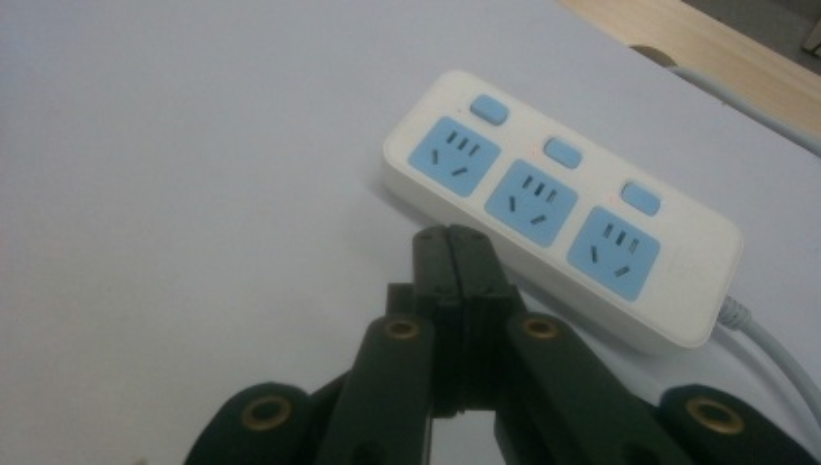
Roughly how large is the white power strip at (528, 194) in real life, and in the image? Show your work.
Real size ≈ 16.3 cm
Opposite edges: (403, 122), (719, 305)
Apparent size = √((719 − 403)² + (305 − 122)²) = 365 px
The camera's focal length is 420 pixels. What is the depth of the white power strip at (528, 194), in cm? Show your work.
Depth = focal length × real size ÷ apparent size = 420 × 16.3 ÷ 365 = 18.8 cm
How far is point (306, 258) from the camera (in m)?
0.209
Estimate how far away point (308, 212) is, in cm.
21.8
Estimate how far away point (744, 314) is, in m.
0.189
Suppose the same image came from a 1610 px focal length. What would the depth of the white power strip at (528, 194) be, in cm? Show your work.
Depth = focal length × real size ÷ apparent size = 1610 × 16.3 ÷ 365 = 71.9 cm
